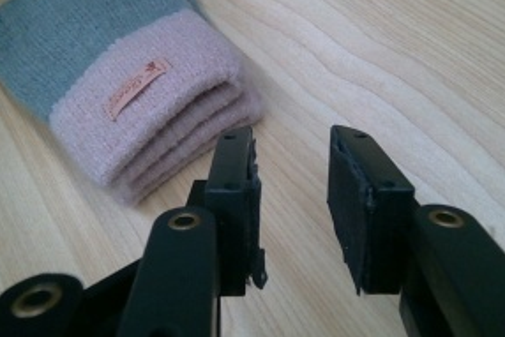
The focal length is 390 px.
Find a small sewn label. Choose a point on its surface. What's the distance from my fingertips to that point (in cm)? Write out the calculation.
Where the fingertips would meet: pixel (289, 152), depth ≈ 11.2 cm
Small sewn label: pixel (154, 69), depth ≈ 15.5 cm
Ahead = object depth - fingertip depth = 15.5 - 11.2 = 4.3 cm
Right of the fingertips ≈ -5.1 cm
Down from the fingertips ≈ -3.1 cm
Total distance = sqrt(ahead^2 + right^2 + down^2) = sqrt(4.3^2 + (-5.1)^2 + (-3.1)^2) = 7.4 cm
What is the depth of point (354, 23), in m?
0.195
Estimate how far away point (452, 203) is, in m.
0.153
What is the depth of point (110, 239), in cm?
16.8
